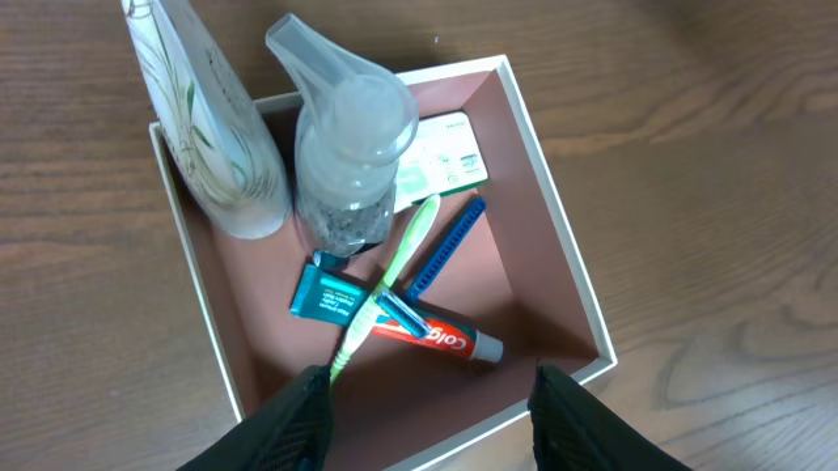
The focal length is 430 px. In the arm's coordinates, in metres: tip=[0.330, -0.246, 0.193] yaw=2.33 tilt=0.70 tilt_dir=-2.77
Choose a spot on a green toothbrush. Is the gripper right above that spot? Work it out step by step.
Green toothbrush: at (362, 325)
Going straight down, the gripper lands at: (327, 337)
Error right in the picture ~ 0.019 m
Error up in the picture ~ 0.008 m
Picture right, in the arm's axes = (cos(yaw), sin(yaw)) = (cos(2.33), sin(2.33)) = (-0.688, 0.725)
Picture up, in the arm's axes = (-sin(yaw), cos(yaw)) = (-0.725, -0.688)
Move = error right * picture right + error up * picture up = 0.019 * (-0.688, 0.725) + 0.008 * (-0.725, -0.688) = (-0.019, 0.008) m
New position = tip + move = (0.330, -0.246) + (-0.019, 0.008) = (0.311, -0.238) m
Length of the move = sqrt((-0.019)**2 + 0.008**2) = 0.021 m
Lined up (within 0.02 m)? 0.021 >= 0.02, so no
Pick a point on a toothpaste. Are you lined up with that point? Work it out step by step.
Toothpaste: at (330, 298)
Going straight down, the gripper lands at: (327, 337)
Error right in the picture ~ -0.001 m
Error up in the picture ~ 0.025 m
Picture right, in the arm's axes = (cos(yaw), sin(yaw)) = (cos(2.33), sin(2.33)) = (-0.688, 0.725)
Picture up, in the arm's axes = (-sin(yaw), cos(yaw)) = (-0.725, -0.688)
Move = error right * picture right + error up * picture up = -0.001 * (-0.688, 0.725) + 0.025 * (-0.725, -0.688) = (-0.017, -0.018) m
New position = tip + move = (0.330, -0.246) + (-0.017, -0.018) = (0.313, -0.264) m
Length of the move = sqrt((-0.017)**2 + (-0.018)**2) = 0.025 m
Lined up (within 0.02 m)? 0.025 >= 0.02, so no
